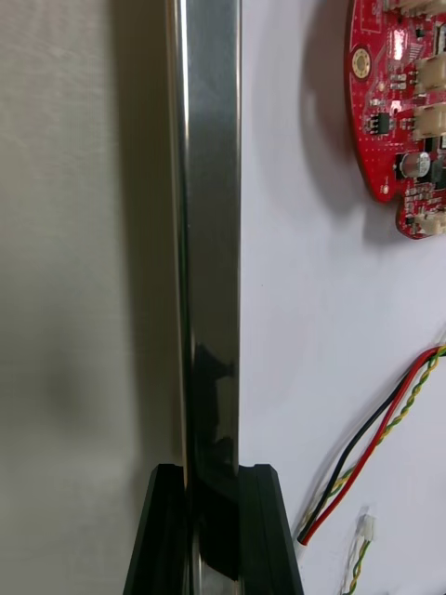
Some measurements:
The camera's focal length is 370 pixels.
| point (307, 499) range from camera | 14.3 cm. |
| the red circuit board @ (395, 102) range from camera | 10.7 cm. |
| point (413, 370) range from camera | 14.9 cm. |
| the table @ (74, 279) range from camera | 8.9 cm. |
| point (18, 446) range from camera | 9.3 cm. |
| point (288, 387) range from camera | 13.2 cm. |
